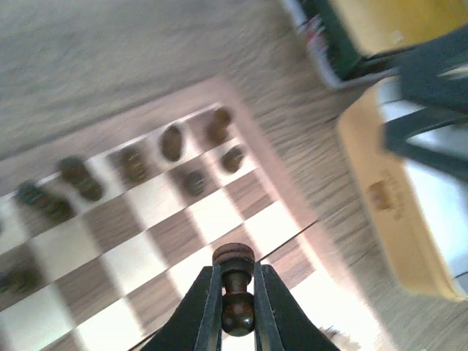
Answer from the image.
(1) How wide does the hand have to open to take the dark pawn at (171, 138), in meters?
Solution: Maybe 0.013 m.
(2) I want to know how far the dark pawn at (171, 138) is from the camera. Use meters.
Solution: Looks like 0.177 m.
